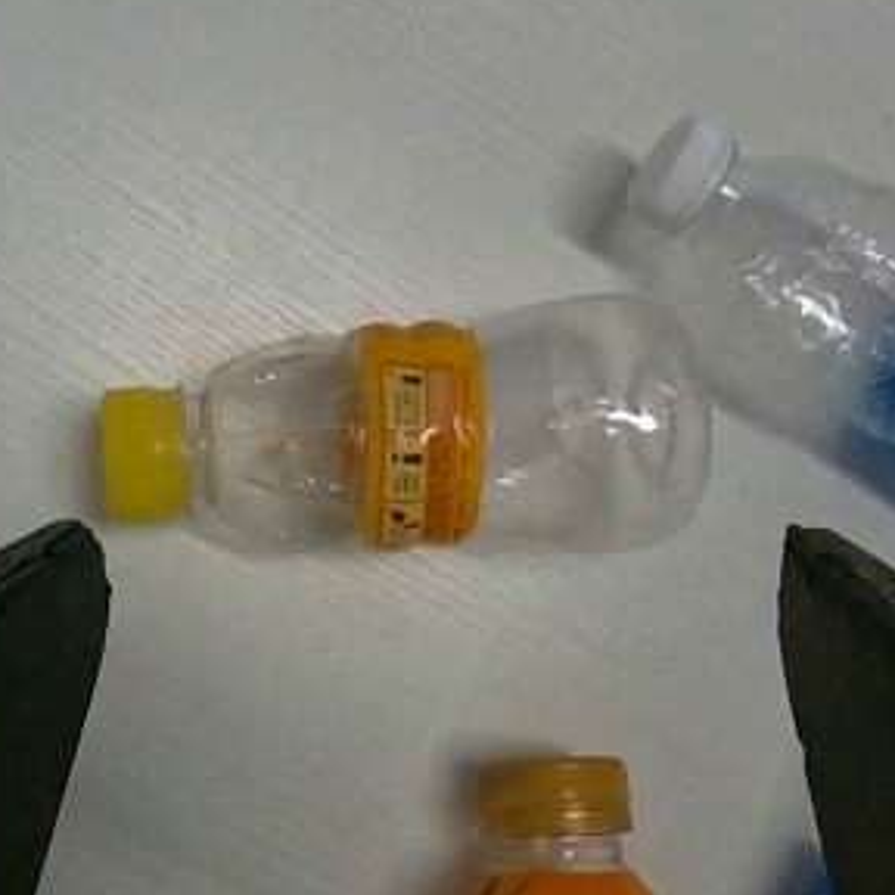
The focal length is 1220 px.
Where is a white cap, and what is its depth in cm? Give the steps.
Location: (694, 156)
Opposite edges: (642, 220), (720, 127)
Size in pixels = sqrt((720 - 642)**2 + (220 - 127)**2) = 121 px
Actual size ~ 3.1 cm
Depth = focal length * actual size / size in pixels = 1220 * 3.1 / 121 = 31.3 cm
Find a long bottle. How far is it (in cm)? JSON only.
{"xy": [831, 296], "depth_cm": 34.0}
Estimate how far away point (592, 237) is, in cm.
35.9
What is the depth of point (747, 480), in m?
0.371
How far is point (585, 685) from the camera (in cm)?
35.0
